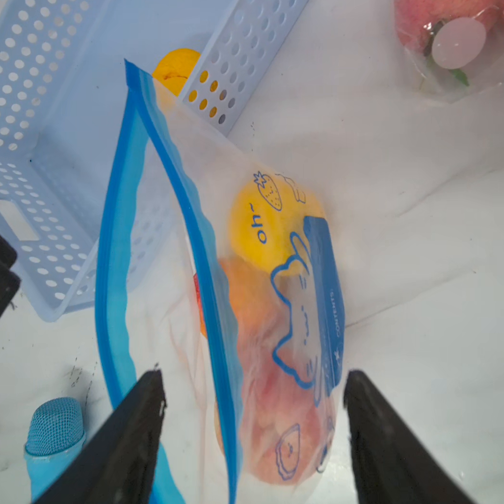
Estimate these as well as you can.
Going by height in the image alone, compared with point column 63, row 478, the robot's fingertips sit higher.
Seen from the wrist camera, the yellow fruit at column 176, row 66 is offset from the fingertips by 6 centimeters left.
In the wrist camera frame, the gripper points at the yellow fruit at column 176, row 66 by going up.
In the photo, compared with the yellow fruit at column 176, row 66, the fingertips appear lower.
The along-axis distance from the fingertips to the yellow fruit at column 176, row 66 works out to 21 centimeters.
